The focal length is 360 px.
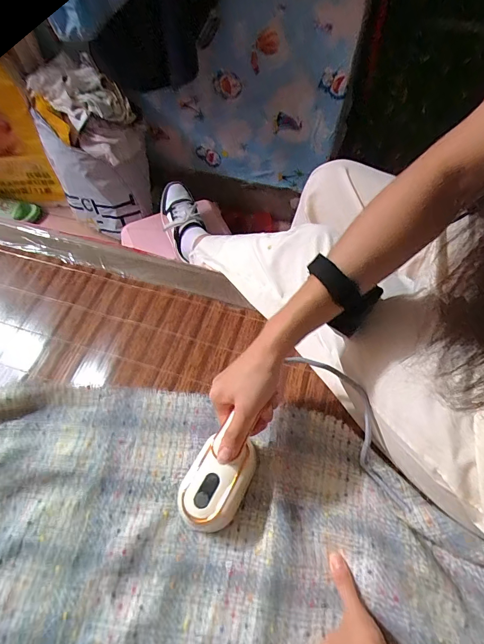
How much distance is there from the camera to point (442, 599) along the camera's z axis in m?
0.38

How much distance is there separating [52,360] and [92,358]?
59 millimetres

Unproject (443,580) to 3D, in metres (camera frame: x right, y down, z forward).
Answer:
(0.216, 0.278, 0.391)

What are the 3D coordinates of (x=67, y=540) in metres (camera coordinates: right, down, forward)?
(-0.202, 0.253, 0.421)

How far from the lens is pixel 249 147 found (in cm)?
101.0

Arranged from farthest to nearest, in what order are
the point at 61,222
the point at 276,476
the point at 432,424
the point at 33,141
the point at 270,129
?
1. the point at 61,222
2. the point at 33,141
3. the point at 270,129
4. the point at 276,476
5. the point at 432,424

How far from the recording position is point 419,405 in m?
0.38

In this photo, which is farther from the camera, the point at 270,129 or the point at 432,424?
the point at 270,129

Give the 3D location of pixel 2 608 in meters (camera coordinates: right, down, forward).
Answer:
(-0.255, 0.306, 0.388)

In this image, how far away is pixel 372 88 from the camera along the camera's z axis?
0.83 meters

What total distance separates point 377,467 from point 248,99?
2.911 ft

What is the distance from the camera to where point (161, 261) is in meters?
0.63

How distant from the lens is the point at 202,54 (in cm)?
77.7

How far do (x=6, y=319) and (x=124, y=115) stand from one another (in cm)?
69.4

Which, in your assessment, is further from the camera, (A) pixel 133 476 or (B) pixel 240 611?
(A) pixel 133 476

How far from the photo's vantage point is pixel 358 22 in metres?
0.72

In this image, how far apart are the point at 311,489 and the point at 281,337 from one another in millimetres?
208

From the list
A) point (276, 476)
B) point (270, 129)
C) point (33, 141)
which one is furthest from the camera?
point (33, 141)

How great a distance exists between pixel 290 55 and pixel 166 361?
75.6 centimetres

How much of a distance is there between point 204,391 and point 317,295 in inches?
9.38

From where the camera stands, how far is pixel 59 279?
2.025 ft

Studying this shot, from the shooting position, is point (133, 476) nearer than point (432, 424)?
No

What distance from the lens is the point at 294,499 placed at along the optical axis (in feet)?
1.45
